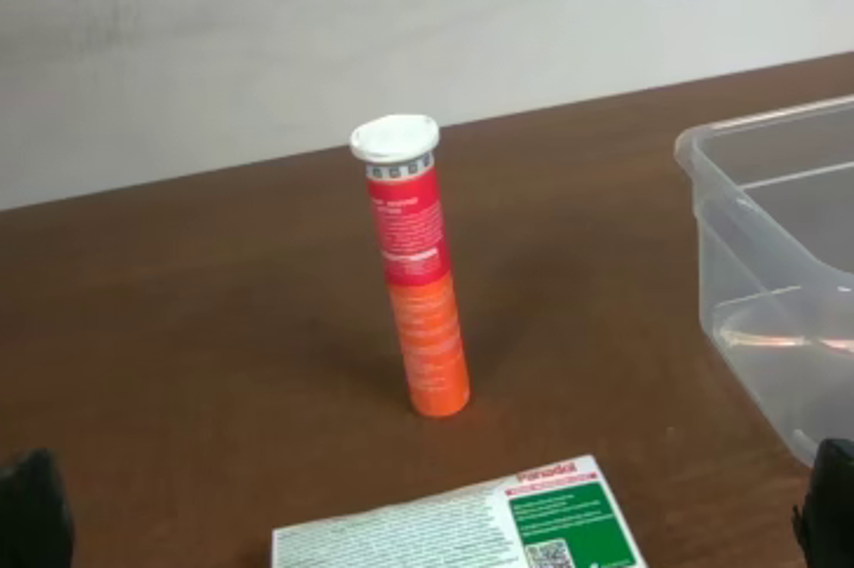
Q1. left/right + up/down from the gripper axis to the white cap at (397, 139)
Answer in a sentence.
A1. It's 1.7 centimetres left and 2.8 centimetres down in the gripper's frame.

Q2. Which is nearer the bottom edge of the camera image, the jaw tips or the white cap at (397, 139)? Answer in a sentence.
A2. The jaw tips are nearer the bottom of the camera image than the white cap at (397, 139).

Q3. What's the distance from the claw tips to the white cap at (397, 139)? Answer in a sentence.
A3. That's about 20.0 centimetres.

